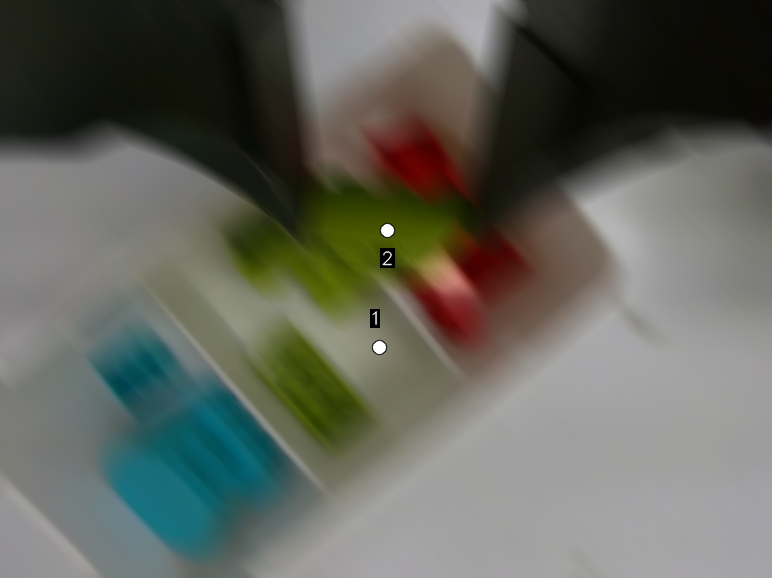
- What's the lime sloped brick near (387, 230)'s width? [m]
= 0.04
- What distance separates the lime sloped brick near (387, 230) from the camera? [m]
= 0.13
